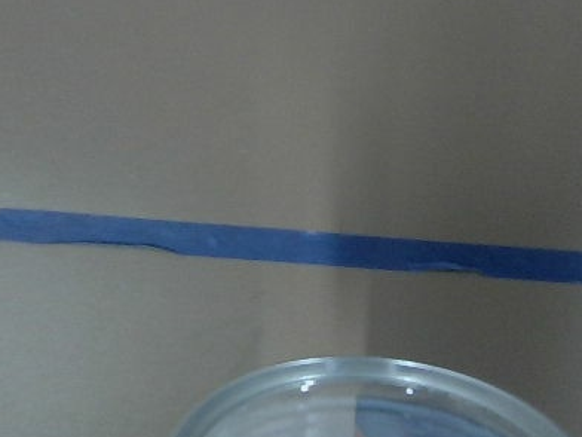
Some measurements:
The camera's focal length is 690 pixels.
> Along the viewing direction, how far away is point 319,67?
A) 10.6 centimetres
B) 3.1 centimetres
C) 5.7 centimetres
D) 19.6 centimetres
D)
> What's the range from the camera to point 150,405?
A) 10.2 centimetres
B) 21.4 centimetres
B)
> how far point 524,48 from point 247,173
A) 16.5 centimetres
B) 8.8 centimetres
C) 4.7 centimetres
B)
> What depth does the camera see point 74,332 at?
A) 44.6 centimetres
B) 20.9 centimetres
B)
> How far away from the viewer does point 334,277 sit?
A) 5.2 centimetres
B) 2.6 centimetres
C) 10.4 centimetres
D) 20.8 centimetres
D)
